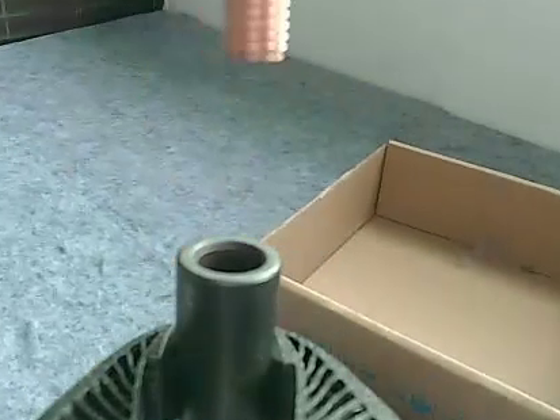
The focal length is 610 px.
the black sleeve near (x=227, y=327) z-depth - 10.2 cm
the open box near (x=449, y=408) camera distance - 22.0 cm
depth to point (x=298, y=229) - 29.8 cm
range to point (x=286, y=73) - 58.8 cm
viewer distance to point (x=509, y=405) - 20.3 cm
point (x=347, y=377)/point (x=421, y=175) farther from lens - point (x=421, y=175)
point (x=212, y=221) observed depth - 37.5 cm
point (x=357, y=255) camera depth - 34.6 cm
